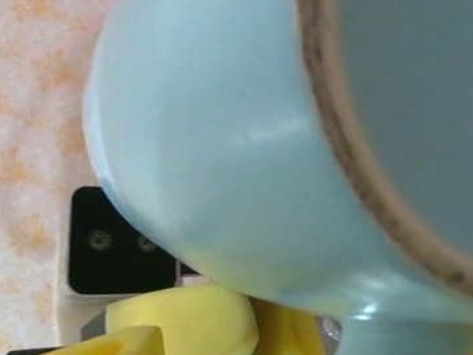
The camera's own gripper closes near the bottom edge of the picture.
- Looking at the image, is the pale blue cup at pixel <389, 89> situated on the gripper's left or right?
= right
